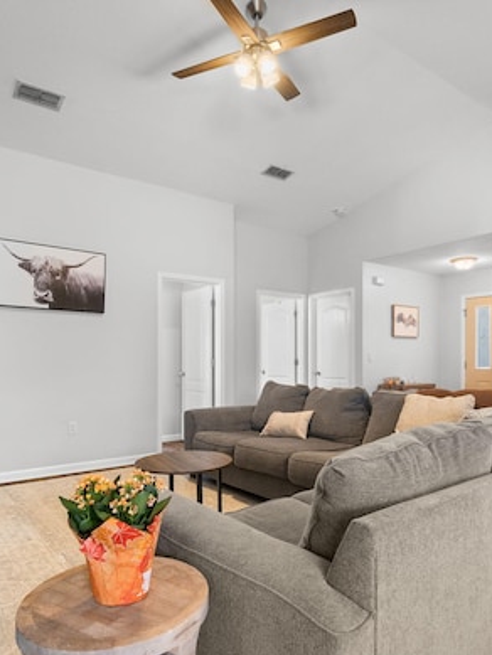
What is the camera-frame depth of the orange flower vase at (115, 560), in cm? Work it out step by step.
Opposite edges: (113, 517), (113, 607)
Physical size parallel to the image plane ≈ 18.9 cm
Size in the image = 607 - 517 = 90 px
Focal length ≈ 480 px
Distance = focal length × physical size / size in the image = 480 × 18.9 / 90 = 100.8 cm
